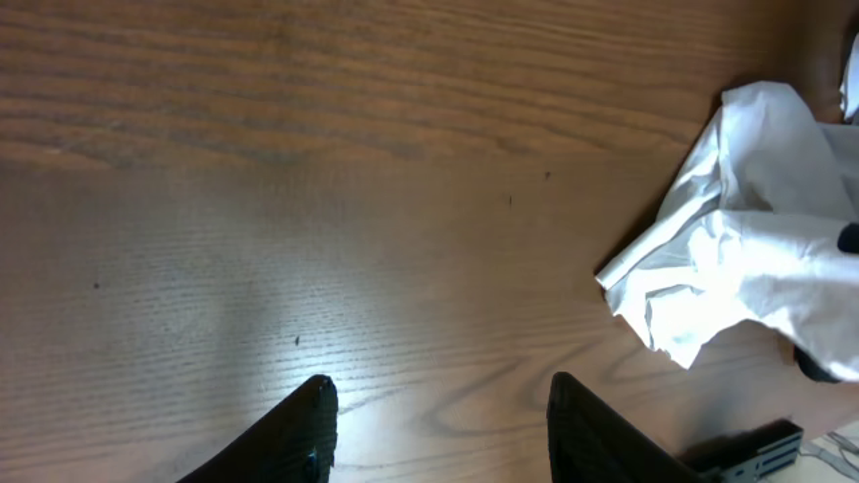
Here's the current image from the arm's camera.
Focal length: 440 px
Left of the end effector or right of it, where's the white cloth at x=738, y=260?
Right.
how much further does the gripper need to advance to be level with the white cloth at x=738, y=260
The white cloth at x=738, y=260 is 0.267 meters ahead.
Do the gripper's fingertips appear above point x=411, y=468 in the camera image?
Yes.
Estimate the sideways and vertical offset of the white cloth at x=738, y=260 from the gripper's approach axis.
Shift 0.271 meters right and 0.112 meters down.
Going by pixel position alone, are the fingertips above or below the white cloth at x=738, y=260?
The fingertips appear below the white cloth at x=738, y=260 in the frame.
